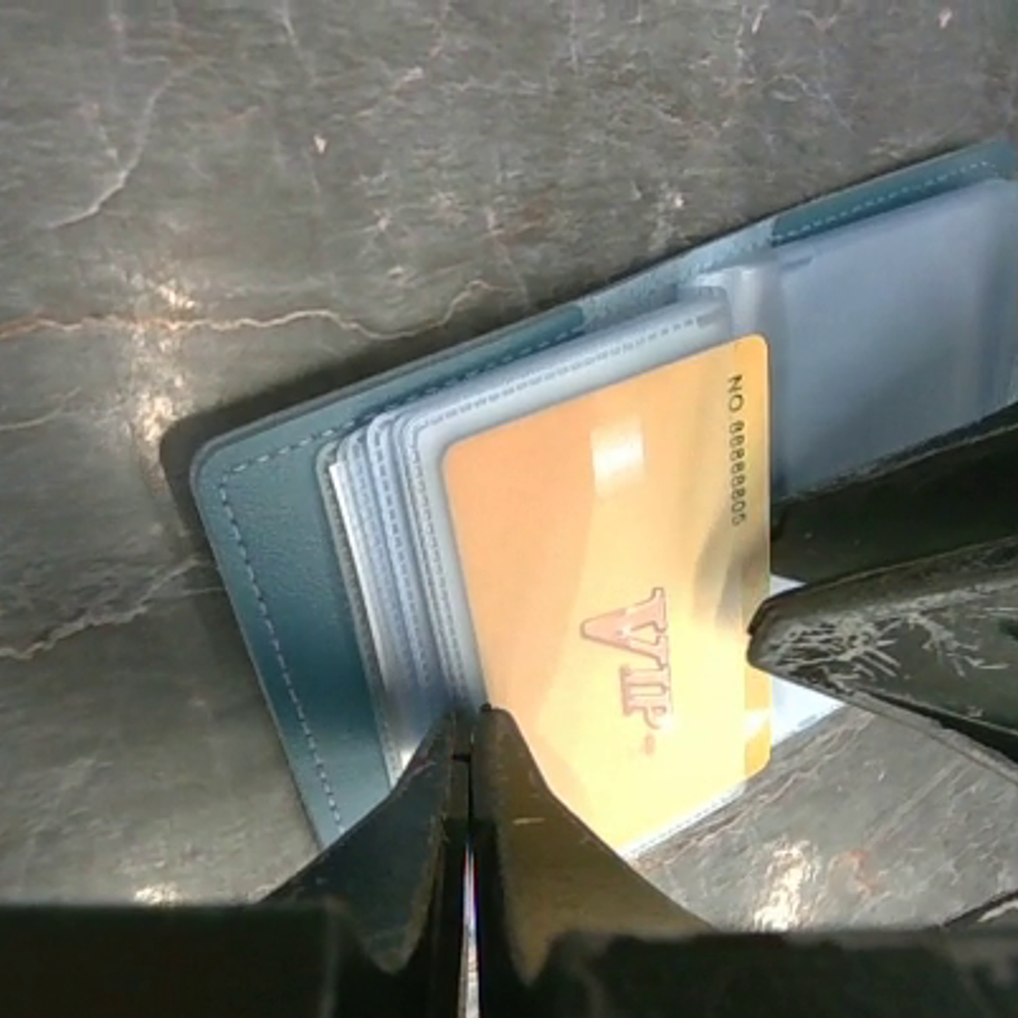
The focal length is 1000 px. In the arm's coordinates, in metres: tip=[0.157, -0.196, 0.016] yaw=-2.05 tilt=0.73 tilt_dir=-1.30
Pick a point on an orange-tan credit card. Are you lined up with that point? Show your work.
Orange-tan credit card: at (611, 507)
Going straight down, the gripper lands at: (433, 713)
Gap right in the image ~ 0.023 m
Gap up in the image ~ 0.034 m
Image right, in the arm's axes = (cos(yaw), sin(yaw)) = (cos(-2.05), sin(-2.05)) = (-0.461, -0.887)
Image up, in the arm's axes = (-sin(yaw), cos(yaw)) = (0.887, -0.461)
Move = gap right * image right + gap up * image up = 0.023 * (-0.461, -0.887) + 0.034 * (0.887, -0.461) = (0.020, -0.036) m
Target = tip + move = (0.157, -0.196) + (0.020, -0.036) = (0.177, -0.232) m
Distance to move = sqrt(0.020**2 + (-0.036)**2) = 0.041 m
Lined up (within 0.02 m)? 0.041 >= 0.02, so no
